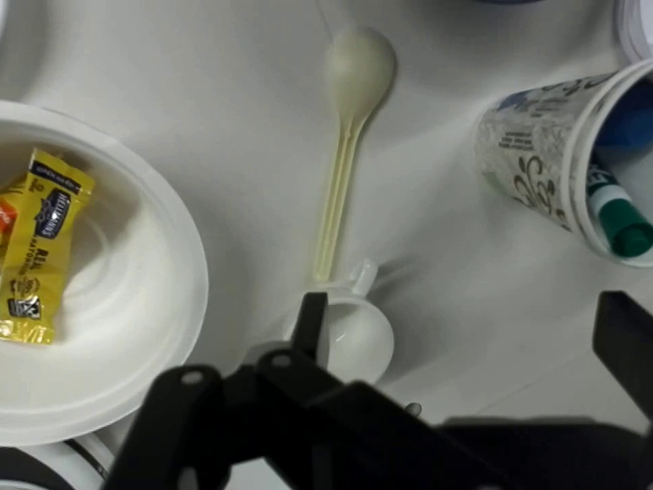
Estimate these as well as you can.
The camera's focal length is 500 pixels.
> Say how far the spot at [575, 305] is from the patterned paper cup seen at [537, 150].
Straight line: 17.9 cm.
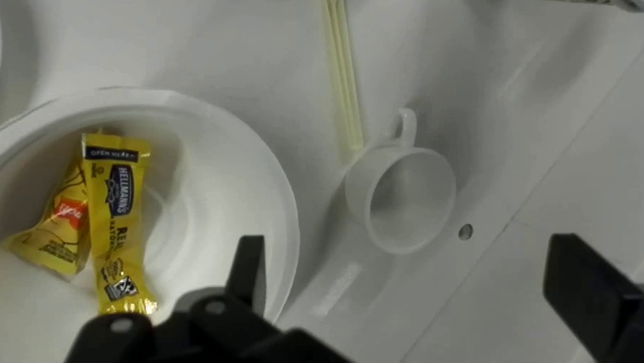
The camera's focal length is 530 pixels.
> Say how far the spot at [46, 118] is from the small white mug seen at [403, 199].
Straight line: 20.4 cm.
